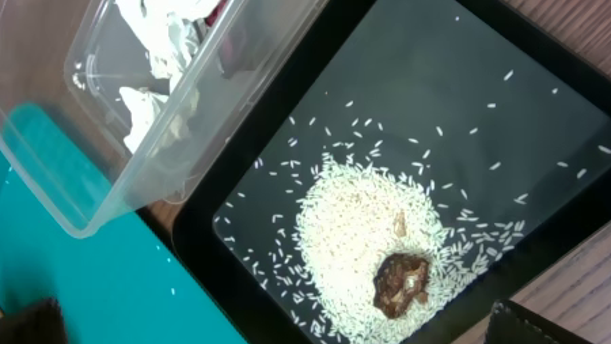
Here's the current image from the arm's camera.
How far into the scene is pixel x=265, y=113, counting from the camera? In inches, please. 12.9 in
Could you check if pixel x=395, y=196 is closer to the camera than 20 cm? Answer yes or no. No
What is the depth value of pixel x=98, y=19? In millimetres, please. 385 mm
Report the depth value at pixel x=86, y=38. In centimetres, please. 39.2 cm
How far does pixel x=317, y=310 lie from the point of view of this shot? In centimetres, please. 34.1 cm
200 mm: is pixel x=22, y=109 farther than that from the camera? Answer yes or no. Yes
